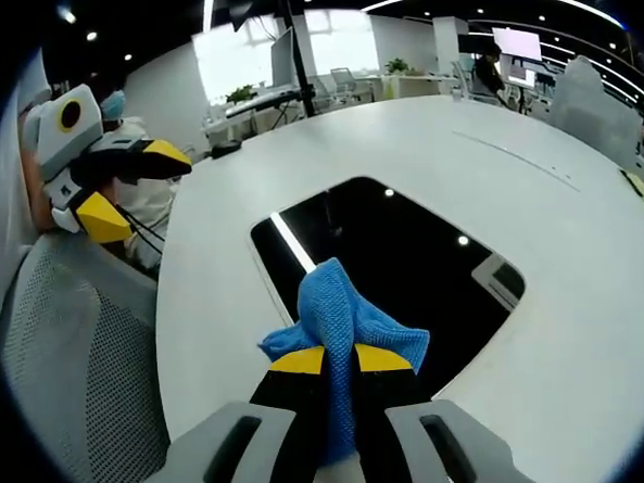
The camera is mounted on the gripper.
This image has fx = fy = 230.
A string stretched from the cloth at (337,303) to pixel (341,60) would measure 500 cm.
From the camera, pixel (485,97) is more distant than the cloth at (337,303) by 127 cm.
Looking through the camera, pixel (502,110) is about 59 cm away.
A straight line from pixel (467,215) to pixel (502,110) would be 86 cm long.
The distance from the camera to pixel (314,72) is 345 cm.
